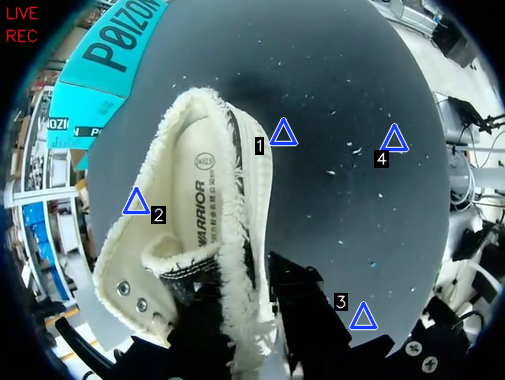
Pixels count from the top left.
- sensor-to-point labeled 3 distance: 10.1cm
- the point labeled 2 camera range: 7.8cm
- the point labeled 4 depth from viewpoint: 8.8cm
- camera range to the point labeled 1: 11.4cm
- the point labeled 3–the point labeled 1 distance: 17.7cm
